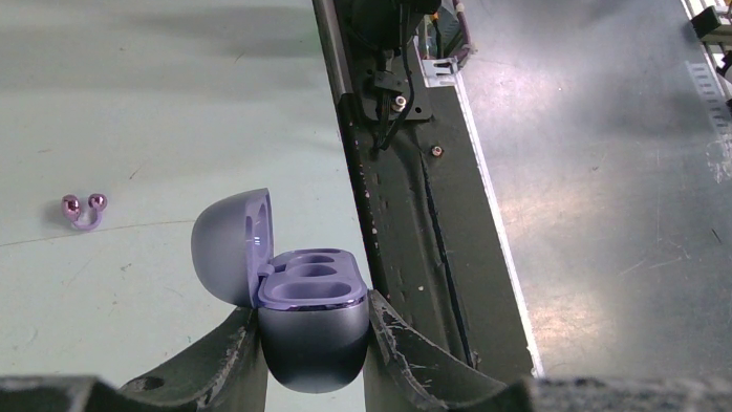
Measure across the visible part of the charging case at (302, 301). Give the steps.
True size ~ 5.4 cm
Endpoints: (223, 199), (358, 373)
Apparent size = sqrt((358 - 223)**2 + (373 - 199)**2) = 220 px
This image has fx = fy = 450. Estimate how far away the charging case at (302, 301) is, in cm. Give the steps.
Distance = focal length * true size / apparent size = 450 * 5.4 / 220 = 11.0 cm
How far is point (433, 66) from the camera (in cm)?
44.4
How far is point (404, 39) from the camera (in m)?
0.394
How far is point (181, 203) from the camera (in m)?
0.344
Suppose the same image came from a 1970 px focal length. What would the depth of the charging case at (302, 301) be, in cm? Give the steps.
Distance = focal length * true size / apparent size = 1970 * 5.4 / 220 = 48.4 cm
